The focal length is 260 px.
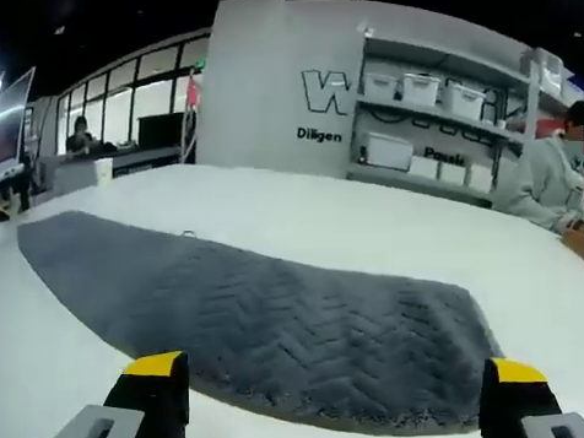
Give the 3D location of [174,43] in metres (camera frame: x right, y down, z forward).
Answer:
(-1.917, -2.744, 3.065)

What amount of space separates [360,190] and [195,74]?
11.606ft

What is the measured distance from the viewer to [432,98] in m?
1.583

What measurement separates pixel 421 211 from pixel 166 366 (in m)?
0.654

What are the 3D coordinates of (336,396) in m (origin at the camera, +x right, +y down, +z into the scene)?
(0.023, 0.102, 0.123)

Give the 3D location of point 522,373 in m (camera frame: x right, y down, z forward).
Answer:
(0.085, 0.057, 0.055)

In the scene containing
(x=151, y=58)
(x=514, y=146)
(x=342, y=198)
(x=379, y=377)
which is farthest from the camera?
(x=151, y=58)

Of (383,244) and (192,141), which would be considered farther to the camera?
(192,141)

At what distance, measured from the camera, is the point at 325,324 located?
0.613 ft

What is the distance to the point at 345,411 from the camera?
0.113 meters

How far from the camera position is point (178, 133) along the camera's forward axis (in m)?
3.073

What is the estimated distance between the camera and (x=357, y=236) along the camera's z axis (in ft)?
1.313

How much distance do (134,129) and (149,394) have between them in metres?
4.810

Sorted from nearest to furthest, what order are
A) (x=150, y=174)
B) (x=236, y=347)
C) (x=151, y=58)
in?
(x=236, y=347) → (x=150, y=174) → (x=151, y=58)

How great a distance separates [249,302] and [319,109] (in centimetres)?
256.5

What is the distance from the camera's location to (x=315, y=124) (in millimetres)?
2518

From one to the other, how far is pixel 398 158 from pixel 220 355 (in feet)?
7.196

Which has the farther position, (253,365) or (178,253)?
(178,253)

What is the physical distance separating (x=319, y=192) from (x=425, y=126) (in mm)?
2109

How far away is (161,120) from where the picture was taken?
312.6cm

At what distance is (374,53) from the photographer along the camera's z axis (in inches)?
78.08

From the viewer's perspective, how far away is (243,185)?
71.7 cm
